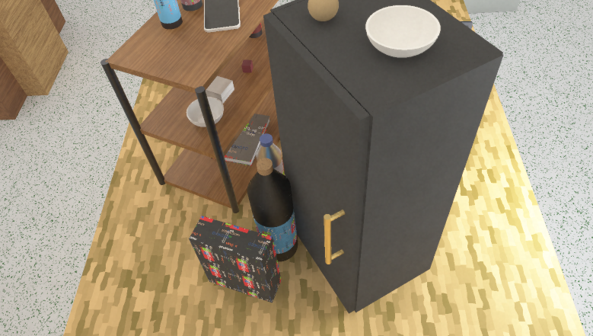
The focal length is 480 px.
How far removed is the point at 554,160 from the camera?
2.025 m

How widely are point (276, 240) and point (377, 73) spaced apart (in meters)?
0.533

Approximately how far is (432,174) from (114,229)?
2.686ft

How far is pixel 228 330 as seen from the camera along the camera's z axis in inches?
40.25

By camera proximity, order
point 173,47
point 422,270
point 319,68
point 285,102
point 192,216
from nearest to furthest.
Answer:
1. point 319,68
2. point 285,102
3. point 173,47
4. point 422,270
5. point 192,216

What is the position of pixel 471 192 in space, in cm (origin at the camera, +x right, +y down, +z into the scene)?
(43.5, 6.0, 119.8)

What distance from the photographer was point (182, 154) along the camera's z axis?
4.316 feet

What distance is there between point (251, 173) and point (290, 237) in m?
0.270

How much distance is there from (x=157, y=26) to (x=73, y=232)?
4.139 feet

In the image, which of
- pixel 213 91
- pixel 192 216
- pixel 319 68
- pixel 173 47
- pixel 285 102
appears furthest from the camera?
pixel 192 216

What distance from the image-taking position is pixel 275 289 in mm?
1049

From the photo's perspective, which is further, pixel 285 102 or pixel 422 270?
pixel 422 270

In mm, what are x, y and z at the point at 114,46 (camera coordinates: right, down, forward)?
(-1042, -697, 2711)

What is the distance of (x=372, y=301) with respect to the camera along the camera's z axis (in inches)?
40.65

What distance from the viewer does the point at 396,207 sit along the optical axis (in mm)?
761

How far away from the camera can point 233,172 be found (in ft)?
4.150

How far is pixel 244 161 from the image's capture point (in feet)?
4.174

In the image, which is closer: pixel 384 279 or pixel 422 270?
pixel 384 279

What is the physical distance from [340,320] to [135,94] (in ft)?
6.036

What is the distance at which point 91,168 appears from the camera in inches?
85.08

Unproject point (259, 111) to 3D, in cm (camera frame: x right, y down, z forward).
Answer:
(-10.7, -16.5, 139.7)

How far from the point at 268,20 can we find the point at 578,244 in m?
1.615
